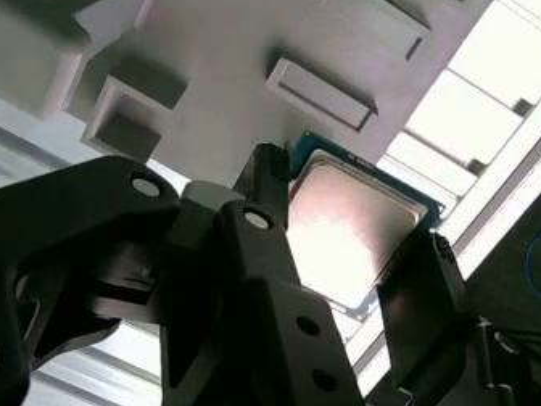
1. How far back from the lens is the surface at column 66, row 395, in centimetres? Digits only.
45.1
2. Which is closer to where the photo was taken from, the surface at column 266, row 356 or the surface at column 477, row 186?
surface at column 266, row 356
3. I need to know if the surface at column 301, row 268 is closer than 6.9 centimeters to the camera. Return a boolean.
false
